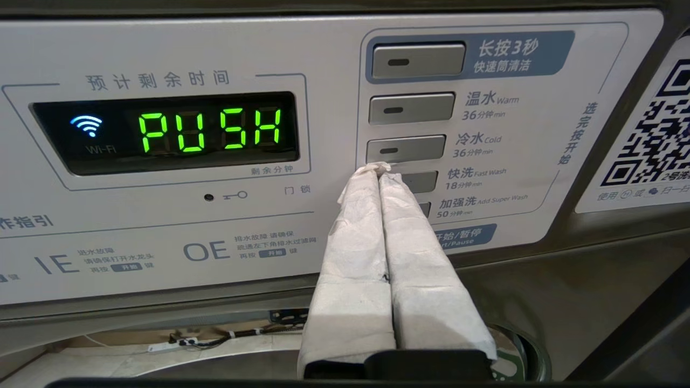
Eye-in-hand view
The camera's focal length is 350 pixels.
Operator: What distance separates the cold-wash button near <405, 149> from the camera?
Robot: 115 mm.
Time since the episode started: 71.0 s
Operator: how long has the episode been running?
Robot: 71.0 s
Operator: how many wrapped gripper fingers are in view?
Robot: two
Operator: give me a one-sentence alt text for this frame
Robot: A gripper with pale wrapped fingers reaches towards the buttons on a washing machine control panel.
Operator: Depth-wise, the point at <480, 192> or the point at <74, 199>: which comes first?
Robot: The point at <74, 199>.
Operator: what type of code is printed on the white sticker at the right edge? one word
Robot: QR
